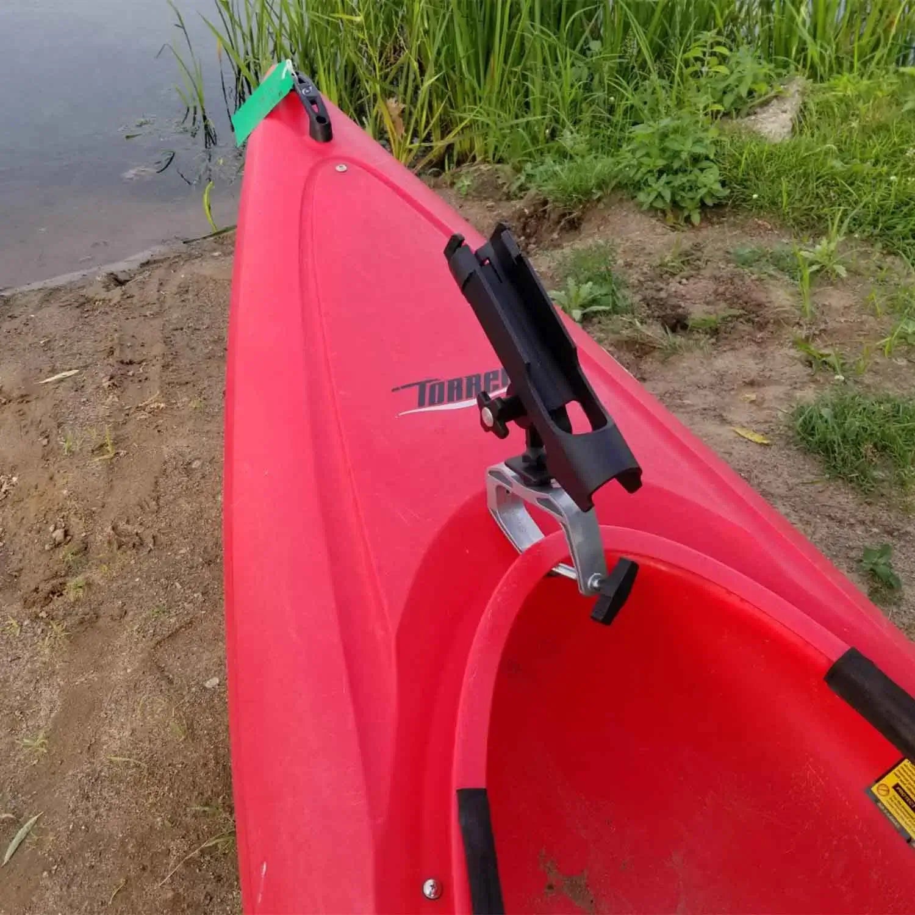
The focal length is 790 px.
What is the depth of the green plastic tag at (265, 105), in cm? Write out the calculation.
Endpoints: (293, 66), (233, 133)
Real size ≈ 27.5 cm
Apparent size = √((293 − 233)² + (133 − 66)²) = 90 px
Distance from the camera = focal length × real size / apparent size = 790 × 27.5 / 90 = 241.4 cm
